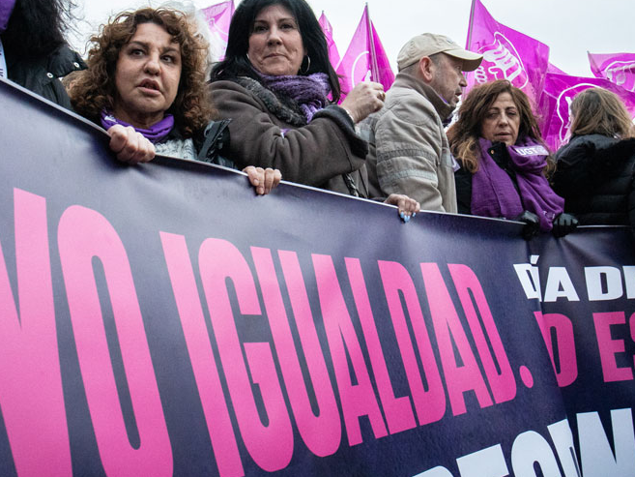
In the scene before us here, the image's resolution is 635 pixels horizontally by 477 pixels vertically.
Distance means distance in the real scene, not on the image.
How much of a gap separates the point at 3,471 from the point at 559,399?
6.83 feet

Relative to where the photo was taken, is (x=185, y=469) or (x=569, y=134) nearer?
(x=185, y=469)

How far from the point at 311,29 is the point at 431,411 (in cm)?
167

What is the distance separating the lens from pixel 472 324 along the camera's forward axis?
8.42 feet

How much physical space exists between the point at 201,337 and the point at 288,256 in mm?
451

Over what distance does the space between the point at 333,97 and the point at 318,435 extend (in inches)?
70.2

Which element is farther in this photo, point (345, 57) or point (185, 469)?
point (345, 57)

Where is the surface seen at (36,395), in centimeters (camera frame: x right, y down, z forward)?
(-50, 28, 130)

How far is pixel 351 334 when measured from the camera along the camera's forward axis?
2.13 m

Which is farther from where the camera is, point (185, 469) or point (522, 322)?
point (522, 322)

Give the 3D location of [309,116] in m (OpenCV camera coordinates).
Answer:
(-0.03, -0.48, 2.79)

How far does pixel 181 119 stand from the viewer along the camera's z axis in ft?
7.90

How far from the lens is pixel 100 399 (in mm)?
1412

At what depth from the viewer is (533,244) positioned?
3.08 meters

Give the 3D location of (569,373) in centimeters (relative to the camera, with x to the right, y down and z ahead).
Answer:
(101, 54, 290)

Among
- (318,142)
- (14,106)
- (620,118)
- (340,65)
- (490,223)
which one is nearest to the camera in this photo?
(14,106)

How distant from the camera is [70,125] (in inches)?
62.2

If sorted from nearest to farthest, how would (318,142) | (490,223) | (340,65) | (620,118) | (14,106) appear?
(14,106) → (318,142) → (490,223) → (620,118) → (340,65)

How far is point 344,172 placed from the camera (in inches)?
98.9

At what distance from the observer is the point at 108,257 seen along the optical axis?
1544 millimetres

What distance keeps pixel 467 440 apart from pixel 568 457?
527mm

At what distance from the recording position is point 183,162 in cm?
185

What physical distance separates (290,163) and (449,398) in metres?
0.92
